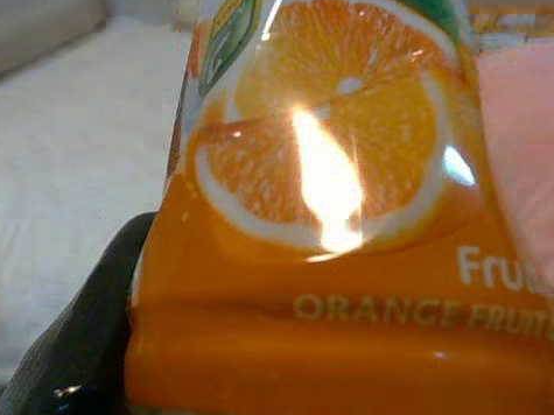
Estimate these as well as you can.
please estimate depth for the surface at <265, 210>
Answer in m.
Approximately 0.060 m.
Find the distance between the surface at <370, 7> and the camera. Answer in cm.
Somewhere near 6.6 cm.
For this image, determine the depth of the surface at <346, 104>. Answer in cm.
Its depth is about 6.3 cm.
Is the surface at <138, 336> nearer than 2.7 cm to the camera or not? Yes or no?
no
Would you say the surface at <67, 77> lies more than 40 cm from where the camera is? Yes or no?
yes
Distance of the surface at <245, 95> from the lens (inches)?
About 2.5 in.
